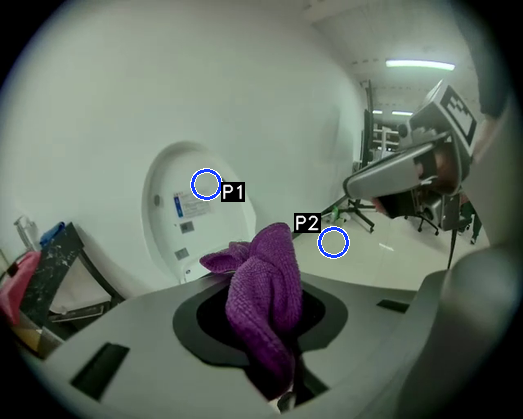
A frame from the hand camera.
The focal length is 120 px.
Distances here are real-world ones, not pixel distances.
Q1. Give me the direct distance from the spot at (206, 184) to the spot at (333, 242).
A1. 133.2 cm

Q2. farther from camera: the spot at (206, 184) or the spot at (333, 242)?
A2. the spot at (333, 242)

